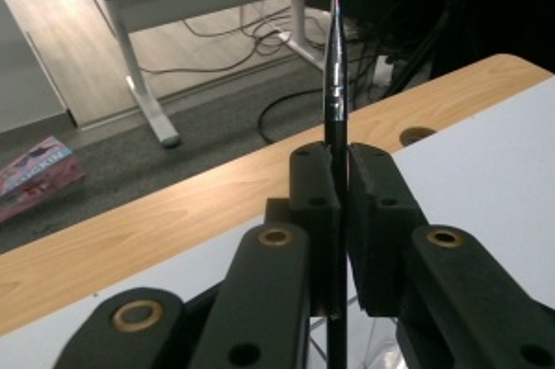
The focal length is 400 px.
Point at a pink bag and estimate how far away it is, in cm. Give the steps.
Position in the image: (47, 167)
Edge pixels: (2, 169), (25, 208)
Apparent size = sqrt((25 - 2)^2 + (208 - 169)^2) = 45 px
Actual size ≈ 13.1 cm
Distance from the camera = focal length * actual size / apparent size = 400 * 13.1 / 45 = 116.4 cm
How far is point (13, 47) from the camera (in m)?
1.280
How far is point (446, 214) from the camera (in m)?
0.346
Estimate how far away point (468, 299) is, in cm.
6.3
